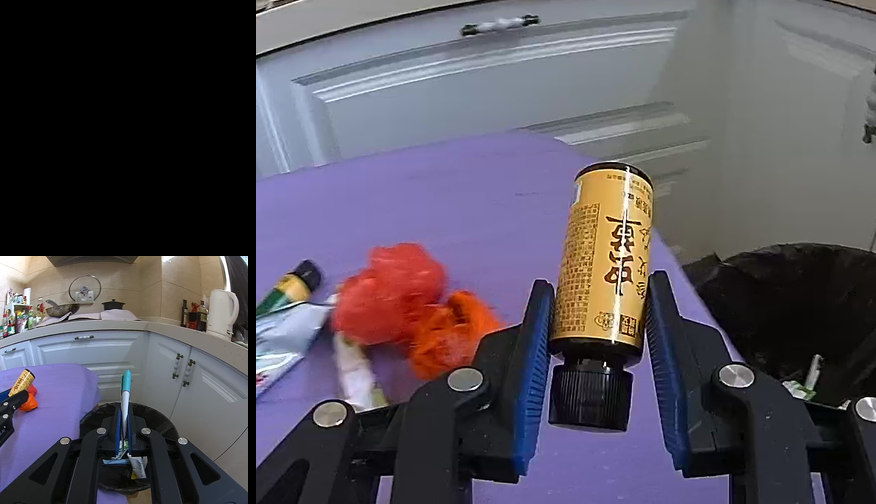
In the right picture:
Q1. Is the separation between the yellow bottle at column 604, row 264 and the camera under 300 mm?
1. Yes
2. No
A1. 1.

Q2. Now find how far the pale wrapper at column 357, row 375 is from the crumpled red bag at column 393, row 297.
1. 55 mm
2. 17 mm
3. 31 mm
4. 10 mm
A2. 1.

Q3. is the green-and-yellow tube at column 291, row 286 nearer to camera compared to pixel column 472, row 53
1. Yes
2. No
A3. 1.

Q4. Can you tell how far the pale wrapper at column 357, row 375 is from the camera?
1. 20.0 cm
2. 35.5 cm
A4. 1.

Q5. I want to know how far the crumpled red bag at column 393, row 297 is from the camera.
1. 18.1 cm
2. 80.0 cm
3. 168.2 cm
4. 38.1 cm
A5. 1.

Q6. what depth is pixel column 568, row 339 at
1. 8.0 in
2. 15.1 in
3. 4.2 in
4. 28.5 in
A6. 3.

